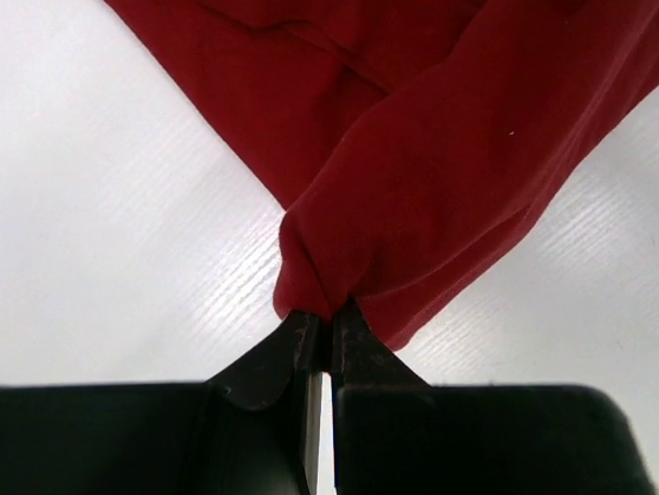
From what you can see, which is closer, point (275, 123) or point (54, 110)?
point (275, 123)

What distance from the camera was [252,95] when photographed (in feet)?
0.809

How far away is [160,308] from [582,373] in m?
0.264

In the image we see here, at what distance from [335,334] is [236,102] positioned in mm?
180

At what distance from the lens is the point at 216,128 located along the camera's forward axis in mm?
257

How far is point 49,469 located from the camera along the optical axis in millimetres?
31

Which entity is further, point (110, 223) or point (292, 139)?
point (110, 223)

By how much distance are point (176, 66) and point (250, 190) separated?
0.254ft

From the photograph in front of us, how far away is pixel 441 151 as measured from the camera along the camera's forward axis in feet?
0.491

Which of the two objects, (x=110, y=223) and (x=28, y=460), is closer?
(x=28, y=460)

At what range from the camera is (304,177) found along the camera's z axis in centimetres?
24.2

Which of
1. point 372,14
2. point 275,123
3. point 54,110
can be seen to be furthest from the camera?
point 54,110

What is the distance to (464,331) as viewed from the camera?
27.5cm

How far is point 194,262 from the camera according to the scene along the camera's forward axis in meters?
0.286

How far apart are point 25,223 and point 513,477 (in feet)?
1.095

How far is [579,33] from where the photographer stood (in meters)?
0.159

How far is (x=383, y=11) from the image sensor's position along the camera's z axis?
222mm

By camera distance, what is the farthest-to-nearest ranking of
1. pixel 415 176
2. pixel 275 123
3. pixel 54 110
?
pixel 54 110 → pixel 275 123 → pixel 415 176

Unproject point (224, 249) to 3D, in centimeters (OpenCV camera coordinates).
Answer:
(-6.3, 0.1, 28.3)

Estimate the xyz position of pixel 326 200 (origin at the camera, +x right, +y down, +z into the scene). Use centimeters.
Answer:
(-0.1, -1.5, 14.5)

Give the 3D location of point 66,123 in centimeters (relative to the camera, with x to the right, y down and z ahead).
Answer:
(-15.6, -7.4, 28.0)

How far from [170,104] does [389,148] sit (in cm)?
17.1

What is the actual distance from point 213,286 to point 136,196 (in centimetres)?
7.1
